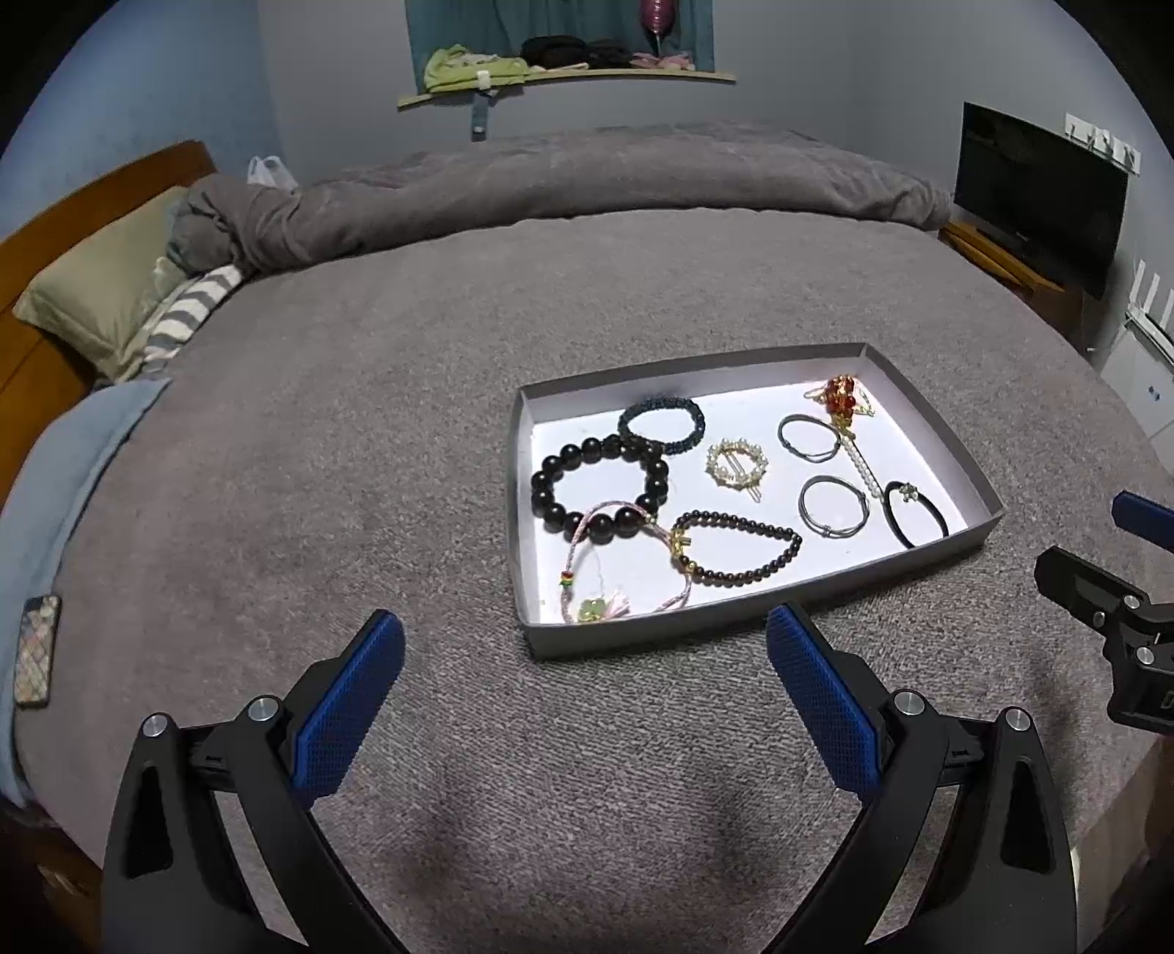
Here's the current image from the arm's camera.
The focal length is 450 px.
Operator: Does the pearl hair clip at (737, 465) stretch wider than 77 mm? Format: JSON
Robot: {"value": false}
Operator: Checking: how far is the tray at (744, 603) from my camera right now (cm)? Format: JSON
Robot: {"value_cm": 19}
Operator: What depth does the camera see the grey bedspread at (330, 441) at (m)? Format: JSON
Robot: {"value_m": 0.34}
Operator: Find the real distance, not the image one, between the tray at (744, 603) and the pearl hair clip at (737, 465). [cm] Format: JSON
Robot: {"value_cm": 12}
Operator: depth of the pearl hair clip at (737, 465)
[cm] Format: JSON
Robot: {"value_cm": 28}
